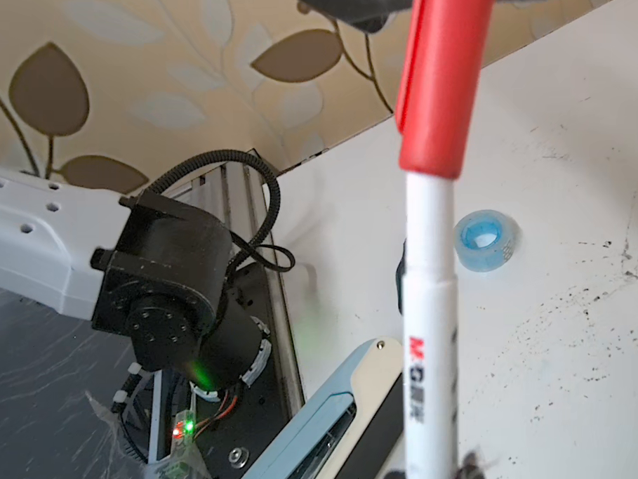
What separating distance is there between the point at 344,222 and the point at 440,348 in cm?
42.2

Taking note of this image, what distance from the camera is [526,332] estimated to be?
12.79 inches

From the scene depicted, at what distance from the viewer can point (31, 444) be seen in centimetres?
48.7

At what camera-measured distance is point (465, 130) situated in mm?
72

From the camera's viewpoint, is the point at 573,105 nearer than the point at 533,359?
No

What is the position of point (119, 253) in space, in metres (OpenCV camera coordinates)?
(-0.112, 0.007, 0.316)

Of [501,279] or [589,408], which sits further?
[501,279]

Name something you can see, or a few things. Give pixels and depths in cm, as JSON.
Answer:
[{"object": "pen", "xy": [428, 329], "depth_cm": 7.7}, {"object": "red cap", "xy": [443, 59], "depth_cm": 7.0}]

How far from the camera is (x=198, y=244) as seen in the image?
0.341m

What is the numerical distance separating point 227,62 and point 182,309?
0.363m

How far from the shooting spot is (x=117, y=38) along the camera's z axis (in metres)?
0.568

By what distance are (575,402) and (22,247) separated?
1.104ft

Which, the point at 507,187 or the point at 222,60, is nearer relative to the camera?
the point at 507,187

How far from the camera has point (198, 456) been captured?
378 mm

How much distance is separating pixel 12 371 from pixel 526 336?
1.700 ft

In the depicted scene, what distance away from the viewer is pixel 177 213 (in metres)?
0.347

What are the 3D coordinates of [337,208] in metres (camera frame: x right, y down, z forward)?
(0.025, -0.031, 0.516)

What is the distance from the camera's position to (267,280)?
1.600ft
